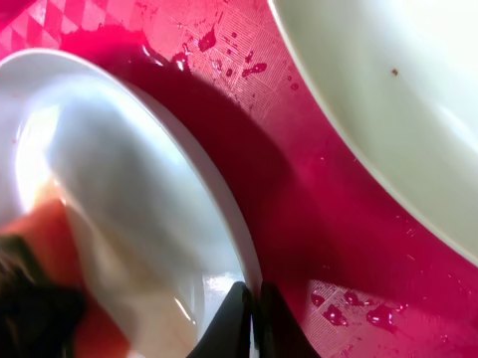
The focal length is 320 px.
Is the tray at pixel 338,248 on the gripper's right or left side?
right

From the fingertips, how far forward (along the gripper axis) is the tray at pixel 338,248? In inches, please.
around 0.3 inches

